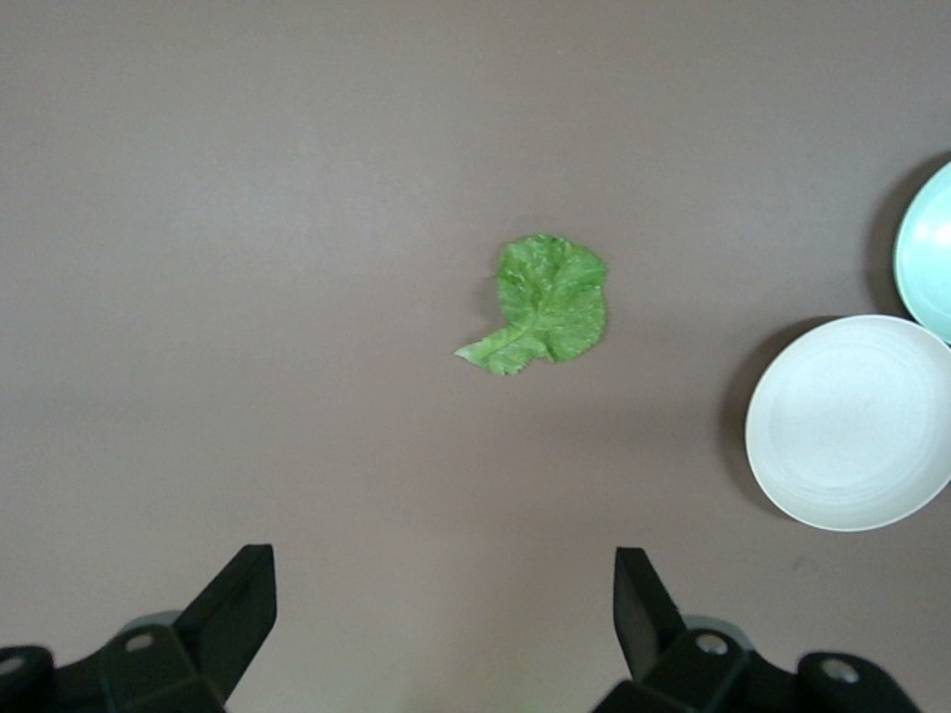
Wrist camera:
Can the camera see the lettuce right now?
Yes

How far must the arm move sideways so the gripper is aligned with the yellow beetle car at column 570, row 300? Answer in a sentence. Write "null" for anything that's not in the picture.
null

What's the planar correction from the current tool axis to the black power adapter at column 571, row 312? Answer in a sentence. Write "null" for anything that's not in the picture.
null

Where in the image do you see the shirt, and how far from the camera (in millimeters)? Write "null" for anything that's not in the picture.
null

